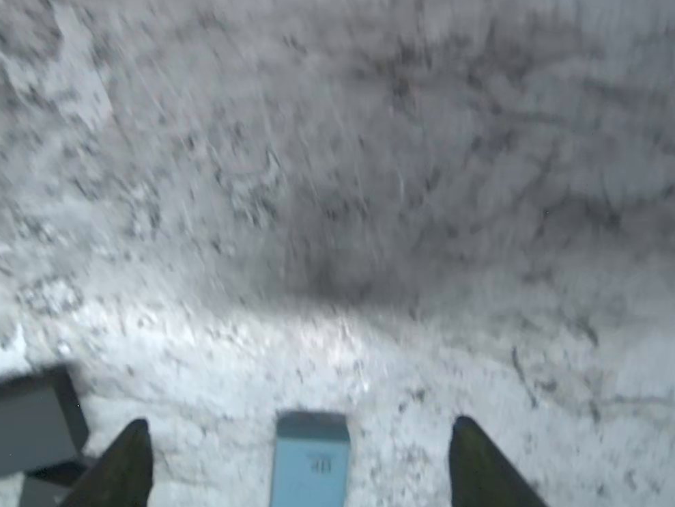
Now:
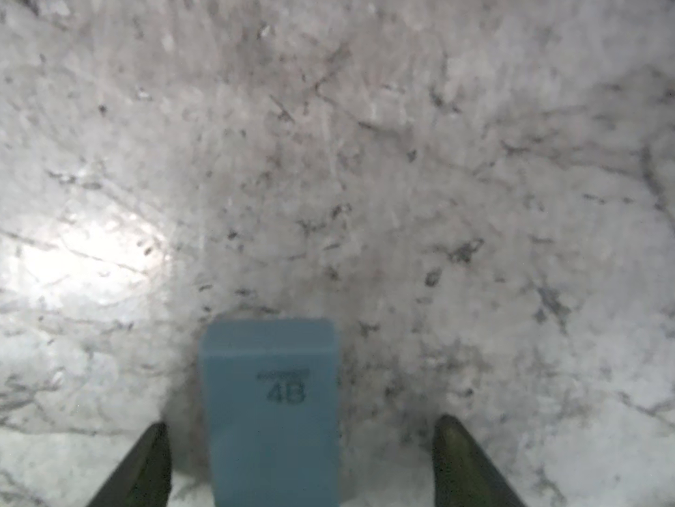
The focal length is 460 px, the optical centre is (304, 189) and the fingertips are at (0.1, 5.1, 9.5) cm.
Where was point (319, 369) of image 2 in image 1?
[340, 454]
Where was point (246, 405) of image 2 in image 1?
[296, 472]
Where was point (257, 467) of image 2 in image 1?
out of view
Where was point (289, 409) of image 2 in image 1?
[321, 477]
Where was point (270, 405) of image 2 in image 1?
[311, 473]
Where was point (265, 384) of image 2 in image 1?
[310, 460]
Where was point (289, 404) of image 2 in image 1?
[322, 473]
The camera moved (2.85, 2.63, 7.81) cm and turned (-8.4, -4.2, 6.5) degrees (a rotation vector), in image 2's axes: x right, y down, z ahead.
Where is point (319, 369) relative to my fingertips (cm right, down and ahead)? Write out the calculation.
Same point in image 1: (340, 454)
Lens distortion: small
Corrected for the turn = (340, 454) rotated by (8.4, 4.2, -6.5) degrees = (395, 366)
Shift in x = 395 - 319 = 76 px
Pixels from centre = 395 - 304 = 91 px
Depth = (focal length · move right - pixels from centre · move ahead) / shift = (460 · 2.85 - 91 · 7.81) / 76 = (1311 - 710.71) / 76 = 600.29 / 76 = 7.9 cm
Right of the camera ≈ 0.3 cm
Down from the camera ≈ 2.9 cm
From the fingertips = (right, down, depth) - fingertips = (0.3, 2.9, 7.9) - (0.1, 5.1, 9.5) = (0.2, -2.2, -1.6) cm
Between the fingers? no
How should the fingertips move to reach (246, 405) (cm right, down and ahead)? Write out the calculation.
Same point in image 1: (296, 472)
Lens distortion: small
Corrected for the turn = (296, 472) rotated by (8.4, 4.2, -6.5) degrees = (355, 384)
Shift in x = 355 - 246 = 109 px
Pixels from centre = 355 - 304 = 51 px
Depth = (focal length · move right - pixels from centre · move ahead) / shift = (460 · 2.85 - 51 · 7.81) / 109 = (1311 - 398.31) / 109 = 912.69 / 109 = 8.4 cm
Right of the camera ≈ -1.1 cm
Down from the camera ≈ 3.7 cm
From the fingertips = (right, down, depth) - fingertips = (-1.1, 3.7, 8.4) - (0.1, 5.1, 9.5) = (-1.2, -1.4, -1.1) cm
Between the fingers? maybe
